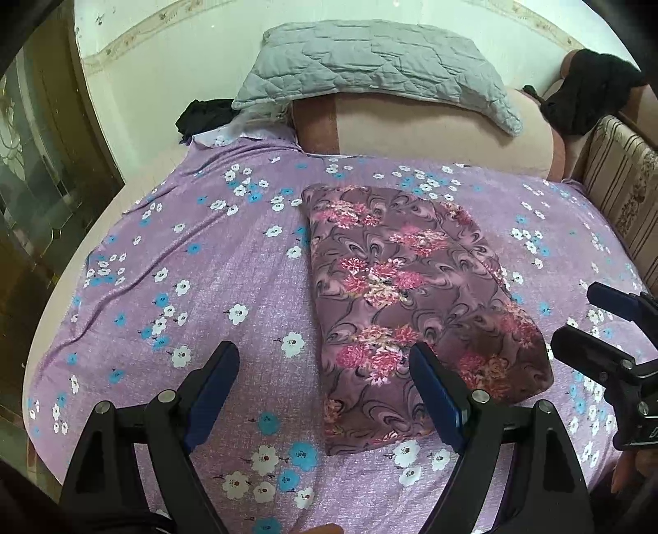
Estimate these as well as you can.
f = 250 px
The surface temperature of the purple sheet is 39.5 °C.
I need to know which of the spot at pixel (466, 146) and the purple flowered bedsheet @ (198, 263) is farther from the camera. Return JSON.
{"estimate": "spot at pixel (466, 146)"}
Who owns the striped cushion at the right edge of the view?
I can't tell from the photo who owns that cushion.
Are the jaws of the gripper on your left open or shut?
Open
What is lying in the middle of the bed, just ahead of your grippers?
A floral pillow or folded fabric
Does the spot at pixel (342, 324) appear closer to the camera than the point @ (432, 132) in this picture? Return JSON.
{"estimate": true}
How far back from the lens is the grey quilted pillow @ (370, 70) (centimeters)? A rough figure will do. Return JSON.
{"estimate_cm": 36}
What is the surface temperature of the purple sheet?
The purple sheet's surface temperature is 39.5 °C.
